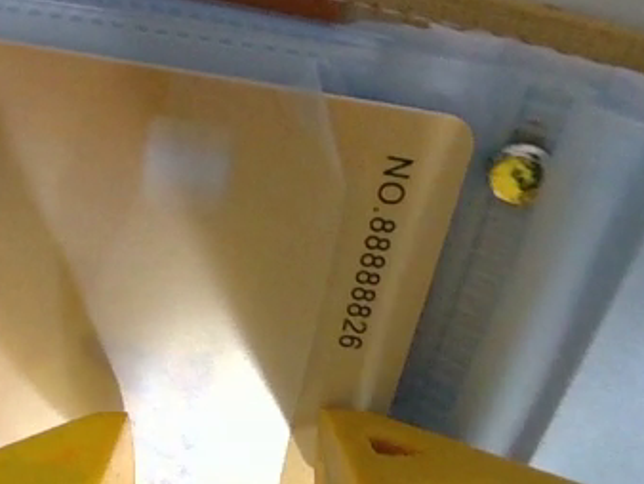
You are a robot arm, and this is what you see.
So how far away from us is the beige credit card at x=65, y=187 in this picture in millimetres? Answer in a sentence.
Seen from the camera, the beige credit card at x=65, y=187 lies at a depth of 80 mm.
Need depth of the point at x=593, y=296 from the camera. In millimetres, please. Answer in a sentence.
The z-distance from the camera to the point at x=593, y=296 is 75 mm.
I want to know how far the point at x=143, y=479 is from the camera. In millimetres, please. Answer in a sentence.
The estimated depth of the point at x=143, y=479 from the camera is 102 mm.
Estimate the distance from the camera to the point at x=374, y=2. In millimetres, please. Answer in a sentence.
In this image, the depth of the point at x=374, y=2 is roughly 74 mm.
